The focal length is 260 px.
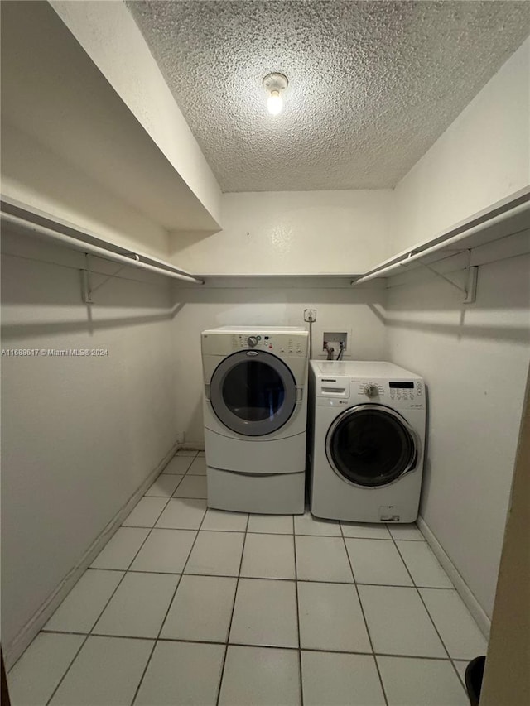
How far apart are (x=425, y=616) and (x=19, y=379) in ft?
6.31

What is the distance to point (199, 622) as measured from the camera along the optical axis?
3.59 ft

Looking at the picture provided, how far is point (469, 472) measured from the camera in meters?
1.19

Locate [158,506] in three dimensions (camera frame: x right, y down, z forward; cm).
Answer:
(-72, 104, 178)

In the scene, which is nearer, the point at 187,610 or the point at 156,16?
the point at 156,16

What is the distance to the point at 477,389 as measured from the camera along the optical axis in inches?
45.7

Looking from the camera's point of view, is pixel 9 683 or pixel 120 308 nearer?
pixel 9 683

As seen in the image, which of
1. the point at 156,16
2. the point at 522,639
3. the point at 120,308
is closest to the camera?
the point at 522,639

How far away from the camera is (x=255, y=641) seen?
104 cm

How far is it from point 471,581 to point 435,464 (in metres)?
0.50

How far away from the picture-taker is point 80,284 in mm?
1283

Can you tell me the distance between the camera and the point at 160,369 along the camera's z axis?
216 centimetres

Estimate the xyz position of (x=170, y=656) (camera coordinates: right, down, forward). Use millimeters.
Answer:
(-357, 1143, 987)

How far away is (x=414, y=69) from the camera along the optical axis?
108 cm

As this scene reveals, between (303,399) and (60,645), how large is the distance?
1455 mm

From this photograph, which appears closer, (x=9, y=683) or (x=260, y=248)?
(x=9, y=683)

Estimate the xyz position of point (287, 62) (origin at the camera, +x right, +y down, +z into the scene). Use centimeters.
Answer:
(9, -117, 106)

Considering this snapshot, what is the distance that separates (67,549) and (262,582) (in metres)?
0.92

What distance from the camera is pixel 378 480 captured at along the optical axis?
5.14ft

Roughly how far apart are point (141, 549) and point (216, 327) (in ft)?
5.36

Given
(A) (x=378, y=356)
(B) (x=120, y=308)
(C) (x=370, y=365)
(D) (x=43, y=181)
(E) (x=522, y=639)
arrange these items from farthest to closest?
1. (A) (x=378, y=356)
2. (C) (x=370, y=365)
3. (B) (x=120, y=308)
4. (D) (x=43, y=181)
5. (E) (x=522, y=639)

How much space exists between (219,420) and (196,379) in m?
0.86

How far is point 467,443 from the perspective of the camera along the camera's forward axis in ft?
3.99
